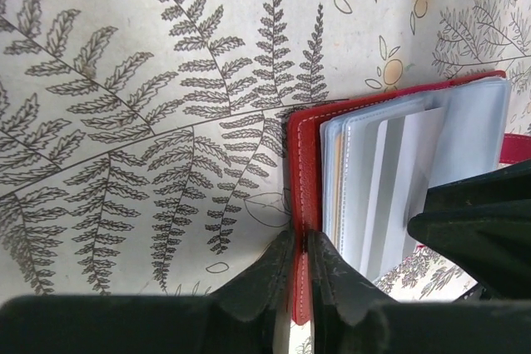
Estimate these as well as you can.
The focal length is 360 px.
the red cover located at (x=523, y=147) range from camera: 0.243 meters
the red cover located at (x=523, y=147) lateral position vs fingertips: right by 0.149 meters
